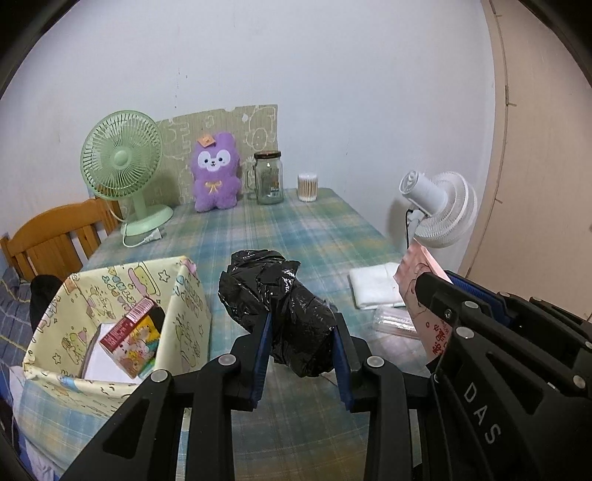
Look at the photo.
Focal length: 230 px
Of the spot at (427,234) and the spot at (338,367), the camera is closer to the spot at (338,367).
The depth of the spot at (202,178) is 54.9 cm.
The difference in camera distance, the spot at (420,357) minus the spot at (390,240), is -72.3 cm.
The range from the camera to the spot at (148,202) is 61.9 cm.
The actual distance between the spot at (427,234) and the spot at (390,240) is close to 26.6 cm.
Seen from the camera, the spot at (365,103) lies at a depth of 60.4 cm.
